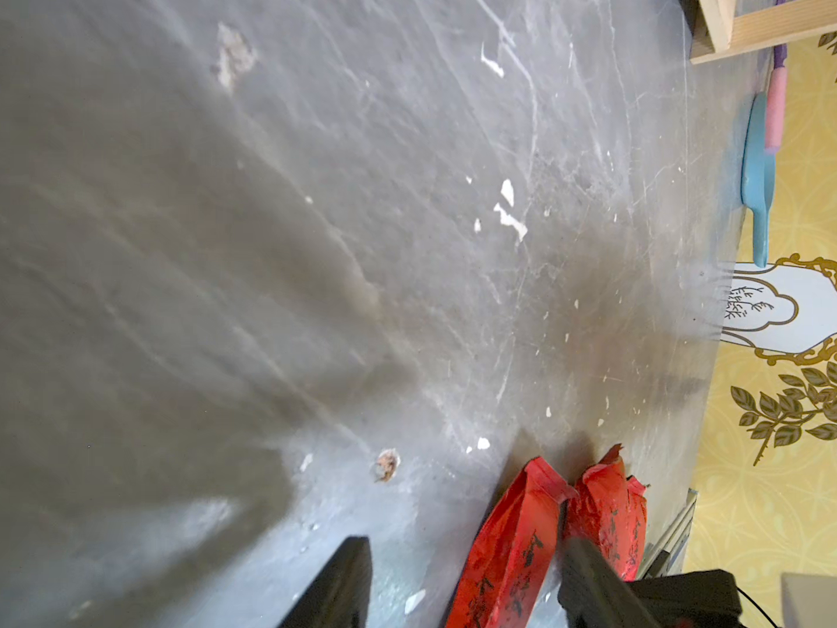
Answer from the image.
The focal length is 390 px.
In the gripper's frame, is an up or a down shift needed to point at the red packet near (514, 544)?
Down.
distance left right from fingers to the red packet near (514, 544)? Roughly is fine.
Right by 0.02 meters.
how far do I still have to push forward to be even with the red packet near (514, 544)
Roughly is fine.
0.05 meters.
